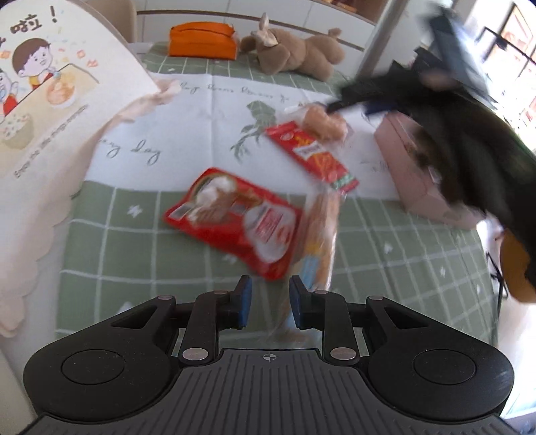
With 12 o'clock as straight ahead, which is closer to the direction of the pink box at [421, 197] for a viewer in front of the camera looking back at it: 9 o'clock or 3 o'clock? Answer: 9 o'clock
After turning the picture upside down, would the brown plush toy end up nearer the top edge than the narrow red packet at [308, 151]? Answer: no
